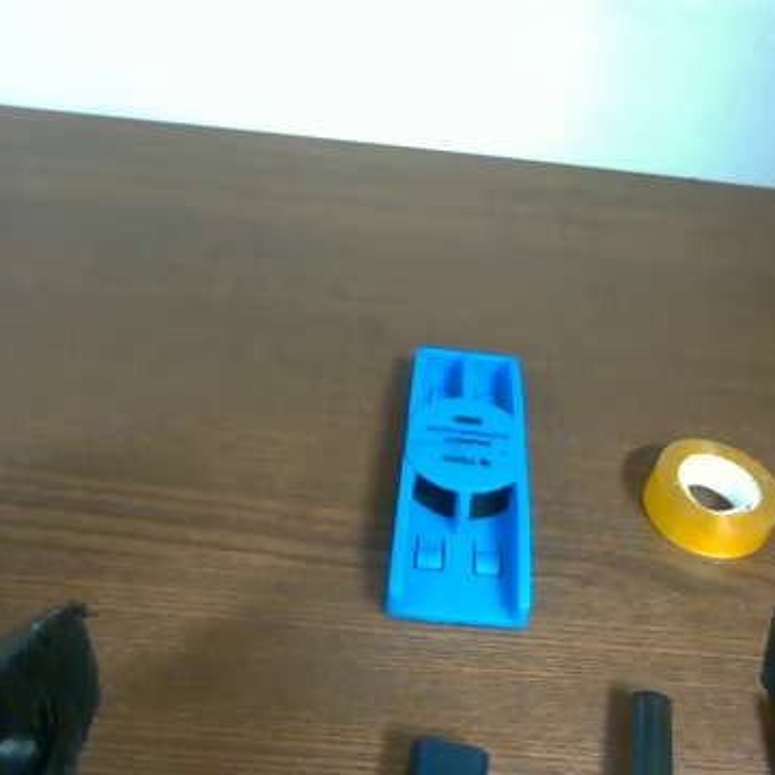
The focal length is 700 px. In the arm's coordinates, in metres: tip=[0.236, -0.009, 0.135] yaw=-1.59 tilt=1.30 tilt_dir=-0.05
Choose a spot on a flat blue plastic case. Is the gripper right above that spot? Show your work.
Flat blue plastic case: pixel (463, 513)
Spot straight below the gripper: below the image
Error right in the image ≈ 0.025 m
Error up in the image ≈ 0.129 m
Image right, in the arm's axes = (cos(yaw), sin(yaw)) = (cos(-1.59), sin(-1.59)) = (-0.019, -1.000)
Image up, in the arm's axes = (-sin(yaw), cos(yaw)) = (1.000, -0.019)
Move = error right × image right + error up × image up = 0.025 × (-0.019, -1.000) + 0.129 × (1.000, -0.019) = (0.129, -0.027) m
Goal = tip + move = (0.236, -0.009) + (0.129, -0.027) = (0.365, -0.036) m
Distance to move = √(0.129² + (-0.027)²) = 0.132 m
Lined up (within 0.02 m)? 0.132 ≥ 0.02, so no
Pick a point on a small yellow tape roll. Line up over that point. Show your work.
Small yellow tape roll: pixel (717, 496)
Spot straight below the gripper: below the image
Error right in the image ≈ 0.145 m
Error up in the image ≈ 0.163 m
Image right, in the arm's axes = (cos(yaw), sin(yaw)) = (cos(-1.59), sin(-1.59)) = (-0.019, -1.000)
Image up, in the arm's axes = (-sin(yaw), cos(yaw)) = (1.000, -0.019)
Move = error right × image right + error up × image up = 0.145 × (-0.019, -1.000) + 0.163 × (1.000, -0.019) = (0.160, -0.148) m
Goal = tip + move = (0.236, -0.009) + (0.160, -0.148) = (0.396, -0.157) m
Distance to move = √(0.160² + (-0.148)²) = 0.218 m
Lined up before the move (within 0.02 m)? 0.218 ≥ 0.02, so no
